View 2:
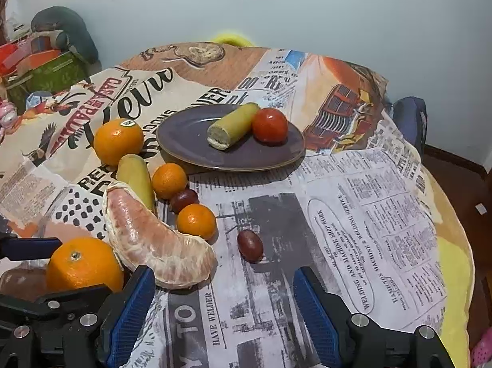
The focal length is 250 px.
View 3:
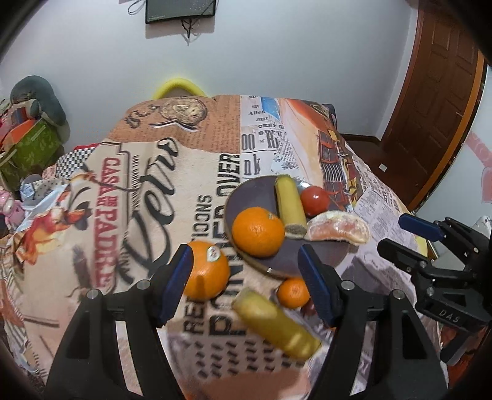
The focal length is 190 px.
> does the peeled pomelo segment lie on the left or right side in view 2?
Left.
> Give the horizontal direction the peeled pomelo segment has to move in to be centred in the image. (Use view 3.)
Left.
